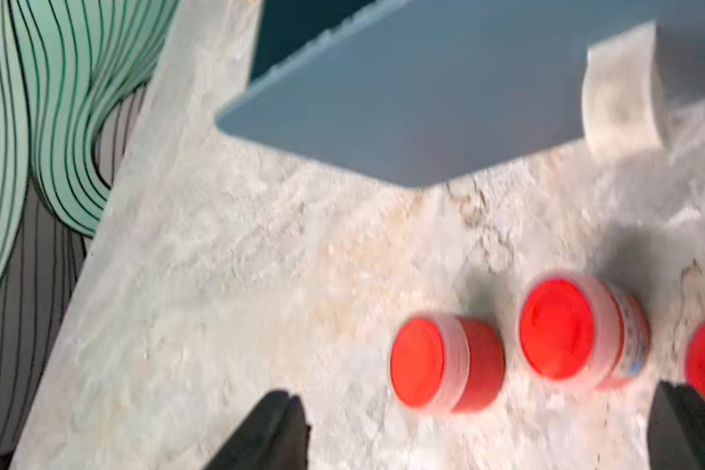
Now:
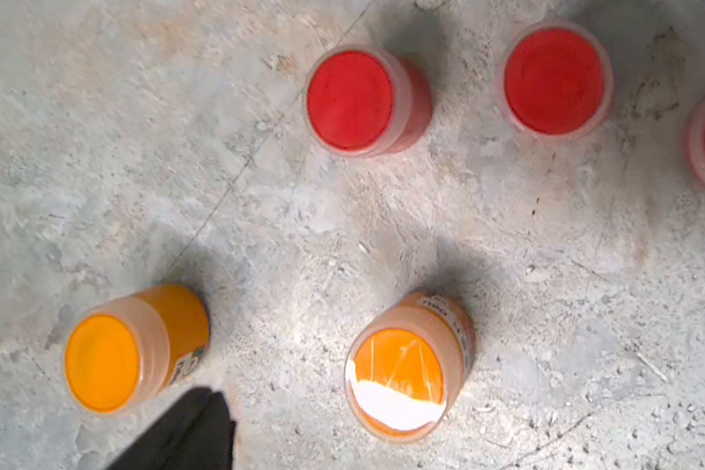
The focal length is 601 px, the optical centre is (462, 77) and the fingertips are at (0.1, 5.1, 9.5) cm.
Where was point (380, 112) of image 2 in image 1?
[434, 371]
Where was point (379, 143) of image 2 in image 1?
[438, 399]
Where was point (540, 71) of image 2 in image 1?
[542, 321]
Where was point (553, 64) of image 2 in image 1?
[552, 312]
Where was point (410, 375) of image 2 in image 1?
out of view
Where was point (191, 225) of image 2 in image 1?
out of view
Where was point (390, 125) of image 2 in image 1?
[445, 382]
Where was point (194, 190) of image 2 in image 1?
[346, 455]
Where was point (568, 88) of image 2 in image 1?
[565, 335]
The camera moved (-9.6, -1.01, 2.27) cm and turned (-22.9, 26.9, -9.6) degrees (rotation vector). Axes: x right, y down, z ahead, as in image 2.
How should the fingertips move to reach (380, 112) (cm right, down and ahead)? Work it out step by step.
Same point in image 1: (434, 371)
Lens distortion: small
Without the rotation = (434, 371) rotated by (22.9, -26.9, 9.6) degrees = (106, 96)
Parallax in x = 106 − 380 = -274 px
Pixels from centre = 106 − 462 = -356 px
Depth = (focal length × move right − pixels from centre × move ahead) / parallax = (601 × (-9.6) − (-356) × 2.27) / (-274) = (-5769.6 − (-808.12)) / (-274) = -4961.48 / (-274) = 18.1 cm
Right of the camera = (x − centre x) × depth / focal length = (380 − 462) × 18.1 / 601 = -2.5 cm
Down from the camera = (y − centre y) × depth / focal length = (112 − 77) × 18.1 / 601 = 1.1 cm
Offset = (right, down, depth) − fingertips = (-2.5, 1.1, 18.1) − (0.1, 5.1, 9.5) = (-2.6, -4.0, 8.6) cm
Between the fingers? no
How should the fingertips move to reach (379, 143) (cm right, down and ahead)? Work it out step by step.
Same point in image 1: (438, 399)
Lens distortion: small
Without the rotation = (438, 399) rotated by (22.9, -26.9, 9.6) degrees = (109, 122)
Parallax in x = 109 − 379 = -270 px
Pixels from centre = 109 − 462 = -353 px
Depth = (focal length × move right − pixels from centre × move ahead) / parallax = (601 × (-9.6) − (-353) × 2.27) / (-270) = (-5769.6 − (-801.31)) / (-270) = -4968.29 / (-270) = 18.4 cm
Right of the camera = (x − centre x) × depth / focal length = (379 − 462) × 18.4 / 601 = -2.5 cm
Down from the camera = (y − centre y) × depth / focal length = (143 − 77) × 18.4 / 601 = 2.0 cm
Offset = (right, down, depth) − fingertips = (-2.5, 2.0, 18.4) − (0.1, 5.1, 9.5) = (-2.6, -3.1, 8.9) cm
Between the fingers? no
